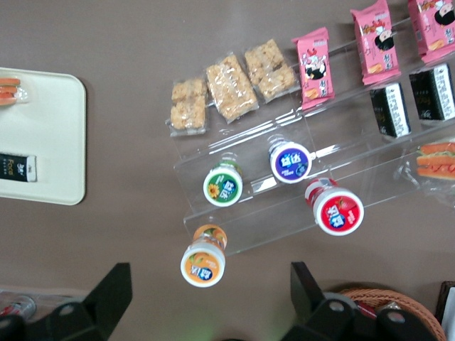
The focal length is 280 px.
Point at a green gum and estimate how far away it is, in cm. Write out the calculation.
Position in the image: (222, 185)
Edge pixels: (206, 198), (240, 174)
Apparent size = sqrt((240 - 206)^2 + (198 - 174)^2) = 42 px
Physical size ≈ 5.9 cm
Distance from the camera = focal length * physical size / apparent size = 280 * 5.9 / 42 = 39.3 cm
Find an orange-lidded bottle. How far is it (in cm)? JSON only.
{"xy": [204, 261], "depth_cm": 33.6}
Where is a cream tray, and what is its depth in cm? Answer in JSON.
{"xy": [43, 128], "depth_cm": 55.7}
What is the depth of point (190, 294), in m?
0.609
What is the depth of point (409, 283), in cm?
57.4
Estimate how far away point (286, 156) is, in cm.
36.9
